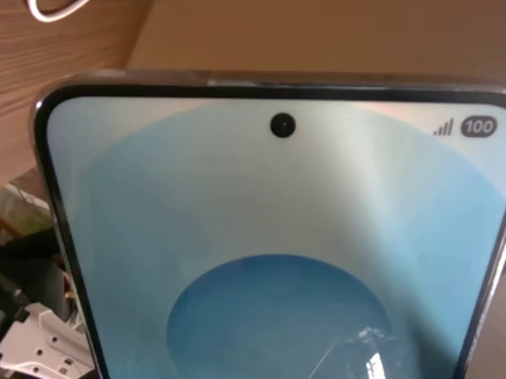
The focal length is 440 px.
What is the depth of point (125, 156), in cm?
6.7
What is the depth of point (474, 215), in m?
0.072
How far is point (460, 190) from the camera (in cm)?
7.0
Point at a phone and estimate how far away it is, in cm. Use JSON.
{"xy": [285, 215], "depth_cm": 7.1}
